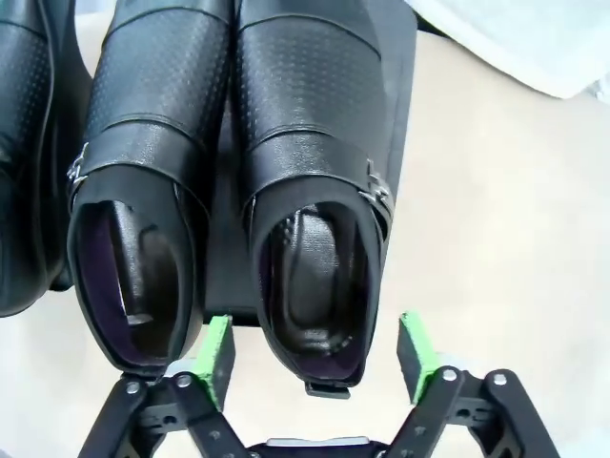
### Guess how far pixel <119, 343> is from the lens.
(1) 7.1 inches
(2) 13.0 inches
1

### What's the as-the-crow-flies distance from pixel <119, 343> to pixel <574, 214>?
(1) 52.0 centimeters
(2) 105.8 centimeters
1

